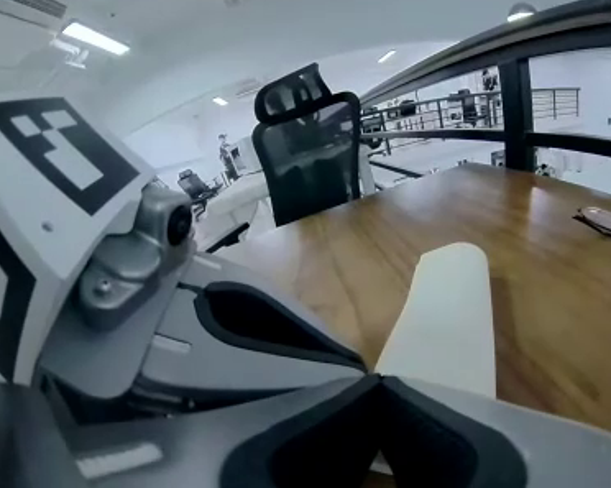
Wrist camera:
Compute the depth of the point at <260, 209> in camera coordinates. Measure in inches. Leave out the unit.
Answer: 48.9
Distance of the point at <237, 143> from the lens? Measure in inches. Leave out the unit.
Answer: 69.6
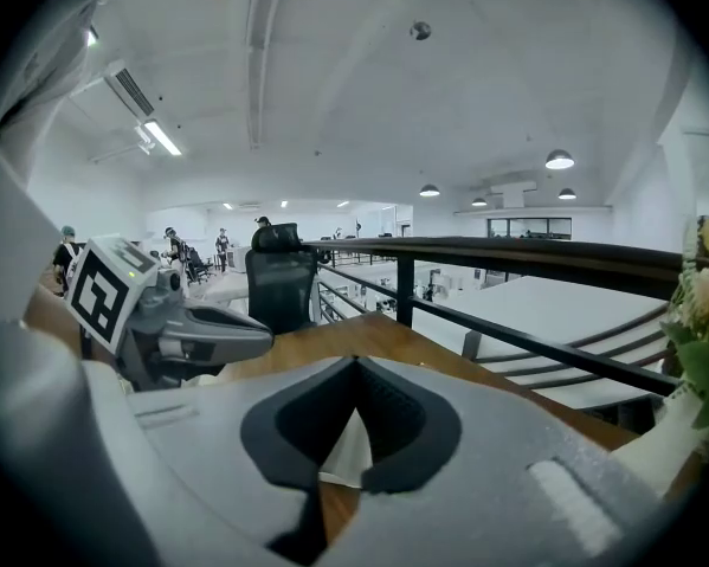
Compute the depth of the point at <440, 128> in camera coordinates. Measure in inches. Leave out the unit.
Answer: 103.4
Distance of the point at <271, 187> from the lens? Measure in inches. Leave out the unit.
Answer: 141.1
